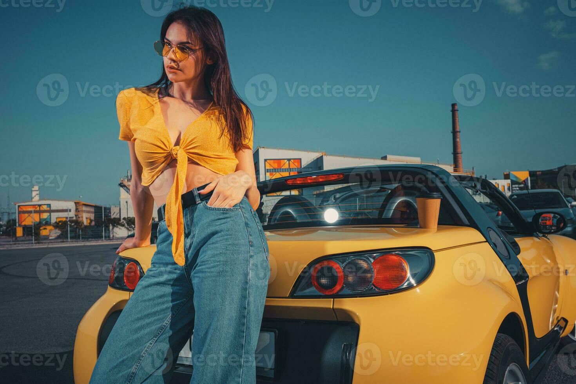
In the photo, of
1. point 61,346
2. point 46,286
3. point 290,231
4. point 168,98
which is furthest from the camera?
point 46,286

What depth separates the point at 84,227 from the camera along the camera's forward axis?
113 ft

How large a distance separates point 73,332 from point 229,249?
3862mm

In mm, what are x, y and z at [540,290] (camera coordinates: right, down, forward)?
(1393, 542, 2305)

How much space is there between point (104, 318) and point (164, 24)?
1236 mm

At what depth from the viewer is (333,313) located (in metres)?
1.46

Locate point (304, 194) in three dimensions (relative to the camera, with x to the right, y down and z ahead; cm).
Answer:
(10, 1, 268)

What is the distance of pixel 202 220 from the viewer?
1.21m

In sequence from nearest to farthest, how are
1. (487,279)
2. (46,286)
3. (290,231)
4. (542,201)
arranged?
1. (487,279)
2. (290,231)
3. (46,286)
4. (542,201)

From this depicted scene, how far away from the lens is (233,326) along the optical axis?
1.16 meters

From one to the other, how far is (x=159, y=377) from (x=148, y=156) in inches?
27.7

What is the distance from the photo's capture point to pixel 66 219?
46594 millimetres

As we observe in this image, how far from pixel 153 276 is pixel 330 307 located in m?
0.61

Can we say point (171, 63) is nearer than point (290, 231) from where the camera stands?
Yes

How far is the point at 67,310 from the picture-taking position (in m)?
5.25

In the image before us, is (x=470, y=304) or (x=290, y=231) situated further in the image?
(x=290, y=231)

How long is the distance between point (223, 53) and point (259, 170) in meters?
42.9

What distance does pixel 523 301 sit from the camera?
1985mm

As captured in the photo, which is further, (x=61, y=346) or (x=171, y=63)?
(x=61, y=346)

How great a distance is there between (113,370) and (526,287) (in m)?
1.91

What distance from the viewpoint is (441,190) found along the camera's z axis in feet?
6.73

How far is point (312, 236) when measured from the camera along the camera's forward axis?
5.65 ft

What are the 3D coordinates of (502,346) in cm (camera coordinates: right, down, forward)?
(82, 59, 159)
